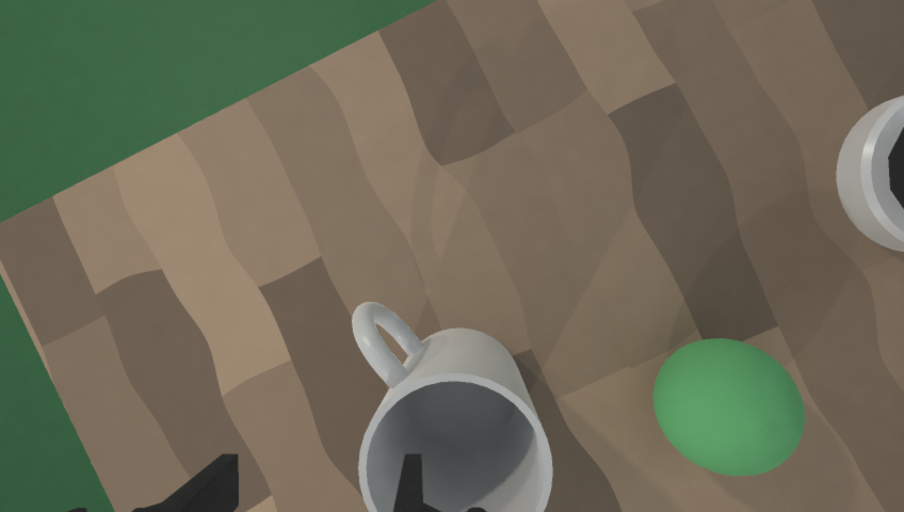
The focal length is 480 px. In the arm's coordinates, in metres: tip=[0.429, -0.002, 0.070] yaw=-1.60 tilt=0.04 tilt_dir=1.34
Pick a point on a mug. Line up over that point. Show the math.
Mug: pixel (451, 420)
Where the gripper would land: (392, 369)
Offset right in the image: about 0.035 m
Offset up in the image: about -0.028 m
Image right, in the arm's axes = (cos(yaw), sin(yaw)) = (cos(-1.60), sin(-1.60)) = (-0.029, -1.000)
Image up, in the arm's axes = (-sin(yaw), cos(yaw)) = (1.000, -0.029)
Move = offset right * image right + offset up * image up = 0.035 * (-0.029, -1.000) + (-0.028) * (1.000, -0.029) = (-0.029, -0.034) m
Target = tip + move = (0.429, -0.002) + (-0.029, -0.034) = (0.400, -0.036) m
Distance to move = sqrt((-0.029)^2 + (-0.034)^2) = 0.045 m
Lined up already (within 0.02 m)? 0.045 >= 0.02, so no
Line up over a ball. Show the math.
Ball: pixel (728, 406)
Where the gripper would land: (392, 369)
Offset right in the image: about 0.162 m
Offset up in the image: about 0.002 m
Image right, in the arm's axes = (cos(yaw), sin(yaw)) = (cos(-1.60), sin(-1.60)) = (-0.029, -1.000)
Image up, in the arm's axes = (-sin(yaw), cos(yaw)) = (1.000, -0.029)
Move = offset right * image right + offset up * image up = 0.162 * (-0.029, -1.000) + 0.002 * (1.000, -0.029) = (-0.003, -0.162) m
Target = tip + move = (0.429, -0.002) + (-0.003, -0.162) = (0.426, -0.164) m
Distance to move = sqrt((-0.003)^2 + (-0.162)^2) = 0.162 m
Lined up already (within 0.02 m)? 0.162 >= 0.02, so no
